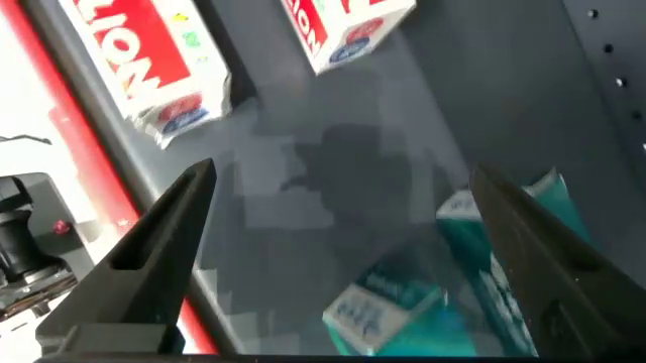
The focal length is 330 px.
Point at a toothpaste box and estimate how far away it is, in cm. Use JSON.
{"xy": [151, 46], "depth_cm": 10.6}
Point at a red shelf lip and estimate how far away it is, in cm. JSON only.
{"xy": [99, 179], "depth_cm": 14.2}
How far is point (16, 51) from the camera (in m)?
0.13
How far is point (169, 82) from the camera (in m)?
0.11
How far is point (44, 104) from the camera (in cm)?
13.3
